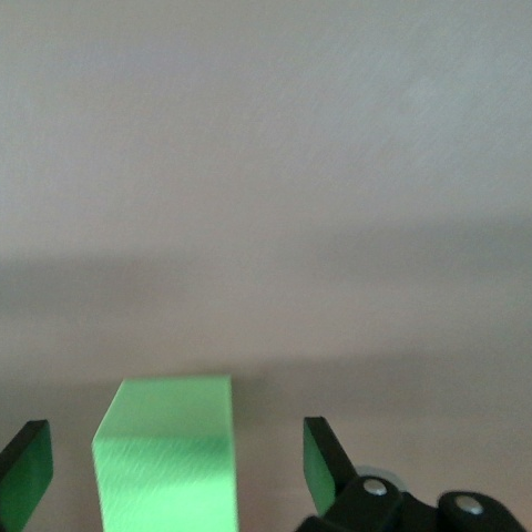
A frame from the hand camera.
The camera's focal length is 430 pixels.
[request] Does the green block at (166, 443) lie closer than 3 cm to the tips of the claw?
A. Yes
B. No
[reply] A.
